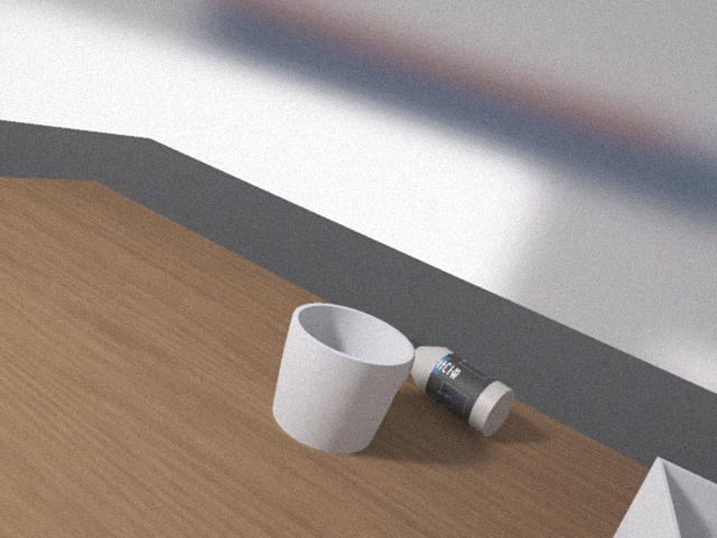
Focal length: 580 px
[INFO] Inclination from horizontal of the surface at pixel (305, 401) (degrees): 84
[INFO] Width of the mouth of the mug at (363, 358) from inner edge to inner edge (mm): 88
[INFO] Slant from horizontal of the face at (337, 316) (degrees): 88
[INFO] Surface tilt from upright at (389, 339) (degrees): 2
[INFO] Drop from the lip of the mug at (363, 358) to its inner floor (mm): 73
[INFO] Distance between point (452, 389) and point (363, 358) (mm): 94
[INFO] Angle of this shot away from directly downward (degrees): 74
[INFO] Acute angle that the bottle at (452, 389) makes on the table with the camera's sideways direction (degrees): 43
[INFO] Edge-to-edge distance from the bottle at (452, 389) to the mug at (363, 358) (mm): 43
